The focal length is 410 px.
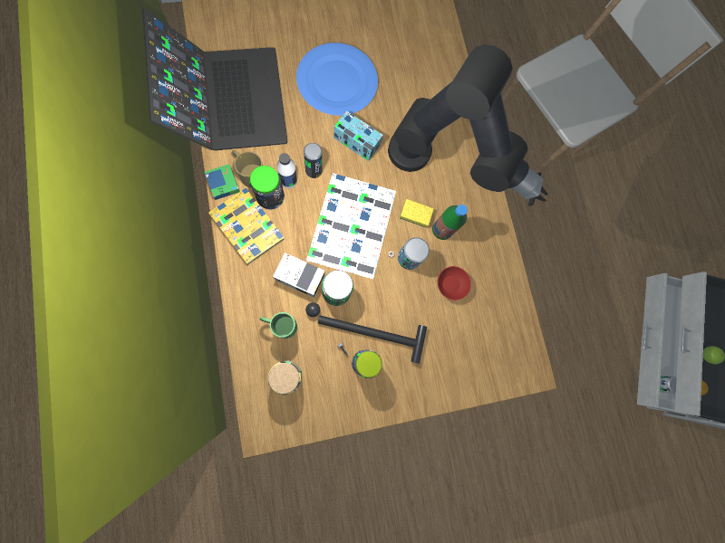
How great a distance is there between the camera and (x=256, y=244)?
1.215m

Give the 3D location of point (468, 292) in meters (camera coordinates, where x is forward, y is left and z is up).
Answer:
(1.236, -0.318, -0.064)

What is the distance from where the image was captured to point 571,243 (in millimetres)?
2188

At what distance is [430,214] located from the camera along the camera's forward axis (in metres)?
1.278

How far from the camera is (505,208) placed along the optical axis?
1.335 meters

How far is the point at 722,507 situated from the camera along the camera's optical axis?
6.543ft

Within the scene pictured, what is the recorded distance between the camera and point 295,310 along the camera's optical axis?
1.208m

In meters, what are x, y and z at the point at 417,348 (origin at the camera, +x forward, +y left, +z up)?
(1.195, -0.160, -0.226)

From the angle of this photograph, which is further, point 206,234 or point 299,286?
point 206,234

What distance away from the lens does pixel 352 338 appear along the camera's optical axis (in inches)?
47.58

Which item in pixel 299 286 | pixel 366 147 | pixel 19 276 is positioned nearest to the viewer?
pixel 299 286

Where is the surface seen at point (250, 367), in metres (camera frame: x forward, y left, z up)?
(1.165, 0.318, -0.274)

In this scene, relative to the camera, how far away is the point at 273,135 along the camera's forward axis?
1.295 meters

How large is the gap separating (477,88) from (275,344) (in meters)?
0.840

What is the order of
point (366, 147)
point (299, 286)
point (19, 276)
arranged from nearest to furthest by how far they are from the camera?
point (299, 286)
point (366, 147)
point (19, 276)

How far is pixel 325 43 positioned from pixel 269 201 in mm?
608

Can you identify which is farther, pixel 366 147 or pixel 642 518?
pixel 642 518

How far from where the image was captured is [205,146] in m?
1.243

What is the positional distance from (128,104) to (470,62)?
109.5 cm

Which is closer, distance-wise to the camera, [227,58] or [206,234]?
[227,58]

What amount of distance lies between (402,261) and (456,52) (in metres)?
0.798

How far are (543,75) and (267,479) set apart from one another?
2183 mm

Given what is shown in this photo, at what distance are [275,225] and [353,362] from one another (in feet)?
1.537
